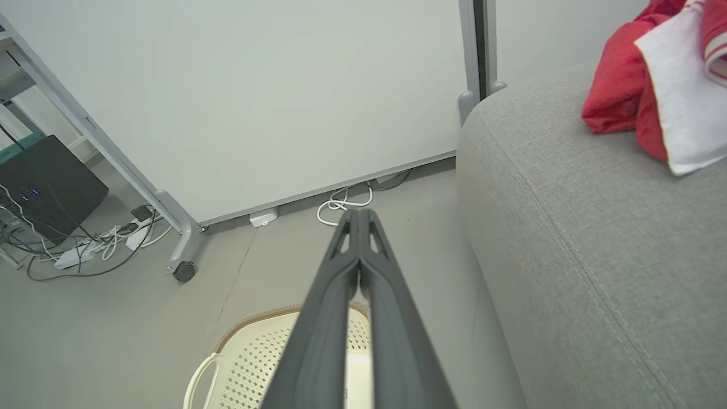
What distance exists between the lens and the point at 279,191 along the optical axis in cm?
88.5

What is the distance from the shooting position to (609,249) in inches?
7.65

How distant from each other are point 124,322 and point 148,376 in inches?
10.84

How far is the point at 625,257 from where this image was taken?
7.26 inches

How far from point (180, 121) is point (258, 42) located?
1.020 ft

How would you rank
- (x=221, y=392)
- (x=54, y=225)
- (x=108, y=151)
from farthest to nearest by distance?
1. (x=54, y=225)
2. (x=108, y=151)
3. (x=221, y=392)

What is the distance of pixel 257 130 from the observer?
75.2 cm

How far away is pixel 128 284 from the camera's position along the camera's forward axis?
964 millimetres

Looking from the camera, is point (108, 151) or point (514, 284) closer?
point (514, 284)

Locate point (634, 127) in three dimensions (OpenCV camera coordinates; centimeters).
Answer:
(25.1, -6.8, 24.1)

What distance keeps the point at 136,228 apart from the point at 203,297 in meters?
0.748

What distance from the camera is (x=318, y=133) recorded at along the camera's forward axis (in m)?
0.760

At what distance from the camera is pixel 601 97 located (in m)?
0.240

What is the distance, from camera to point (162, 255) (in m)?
1.031

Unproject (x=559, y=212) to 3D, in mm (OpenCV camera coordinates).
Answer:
(172, 9, 236)

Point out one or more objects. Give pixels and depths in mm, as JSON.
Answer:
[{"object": "basket", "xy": [255, 358], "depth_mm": 513}, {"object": "clothing", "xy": [619, 85], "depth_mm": 226}, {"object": "seat", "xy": [596, 256], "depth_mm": 197}]

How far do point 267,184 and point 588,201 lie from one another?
80.5 centimetres

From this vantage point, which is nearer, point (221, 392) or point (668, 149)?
point (668, 149)
